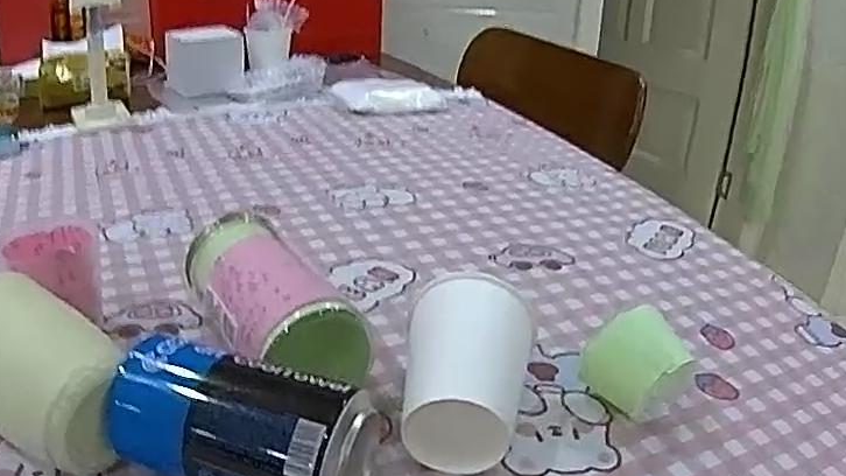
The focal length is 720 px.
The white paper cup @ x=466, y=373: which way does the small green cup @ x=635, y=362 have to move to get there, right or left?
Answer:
left
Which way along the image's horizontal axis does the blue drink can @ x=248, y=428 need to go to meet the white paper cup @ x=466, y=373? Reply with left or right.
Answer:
right
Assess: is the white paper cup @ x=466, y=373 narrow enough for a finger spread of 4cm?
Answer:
no
